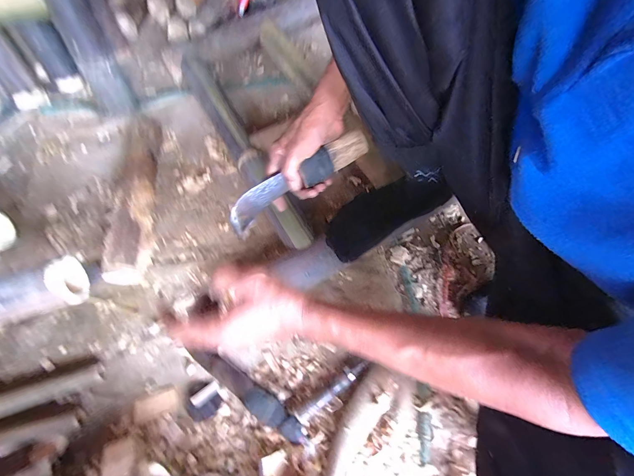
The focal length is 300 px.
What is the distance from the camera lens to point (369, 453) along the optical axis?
0.44 meters

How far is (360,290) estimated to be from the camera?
561mm

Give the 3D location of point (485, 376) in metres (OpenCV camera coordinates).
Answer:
(0.138, 0.113, 0.244)

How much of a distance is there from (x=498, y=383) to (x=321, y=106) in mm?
351

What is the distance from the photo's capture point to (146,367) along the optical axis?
50.8 centimetres

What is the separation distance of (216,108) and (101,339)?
498 mm

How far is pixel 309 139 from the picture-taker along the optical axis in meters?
0.39

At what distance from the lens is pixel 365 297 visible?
549mm

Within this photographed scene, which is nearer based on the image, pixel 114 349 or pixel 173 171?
pixel 114 349

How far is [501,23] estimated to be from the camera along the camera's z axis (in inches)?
8.09

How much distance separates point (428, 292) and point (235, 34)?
0.77m

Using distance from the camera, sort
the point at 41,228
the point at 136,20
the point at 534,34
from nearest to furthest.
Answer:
1. the point at 534,34
2. the point at 41,228
3. the point at 136,20

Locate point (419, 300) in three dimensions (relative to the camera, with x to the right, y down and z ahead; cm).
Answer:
(19.2, 11.6, 55.8)

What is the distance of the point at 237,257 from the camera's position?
1.945ft

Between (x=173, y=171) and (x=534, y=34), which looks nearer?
(x=534, y=34)

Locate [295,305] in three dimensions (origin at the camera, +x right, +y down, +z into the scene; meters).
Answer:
(-0.022, 0.070, 0.311)

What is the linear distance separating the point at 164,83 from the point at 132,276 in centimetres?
50.9

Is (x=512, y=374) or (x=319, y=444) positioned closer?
(x=512, y=374)

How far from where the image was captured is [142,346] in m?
0.52

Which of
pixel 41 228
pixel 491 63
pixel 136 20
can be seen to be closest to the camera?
pixel 491 63

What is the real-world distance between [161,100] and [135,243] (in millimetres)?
384

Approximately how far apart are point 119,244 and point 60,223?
0.584 feet

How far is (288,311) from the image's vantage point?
31.0 centimetres
